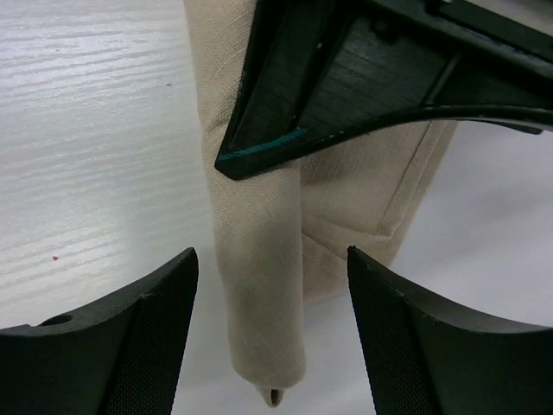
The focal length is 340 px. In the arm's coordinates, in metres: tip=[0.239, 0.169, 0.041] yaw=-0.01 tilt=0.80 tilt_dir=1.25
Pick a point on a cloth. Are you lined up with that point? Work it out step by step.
Cloth: at (287, 222)
Where the gripper would land if lowered vertically: (270, 255)
Error right in the picture ≈ 0.007 m
Error up in the picture ≈ 0.015 m
Picture right, in the arm's axes = (cos(yaw), sin(yaw)) = (cos(-0.01), sin(-0.01)) = (1.000, -0.010)
Picture up, in the arm's axes = (-sin(yaw), cos(yaw)) = (0.010, 1.000)
Move = error right × picture right + error up × picture up = 0.007 × (1.000, -0.010) + 0.015 × (0.010, 1.000) = (0.007, 0.015) m
Target = tip + move = (0.239, 0.169) + (0.007, 0.015) = (0.246, 0.184) m
Distance to move = √(0.007² + 0.015²) = 0.017 m
Lined up (within 0.02 m)? 0.017 < 0.02, so yes
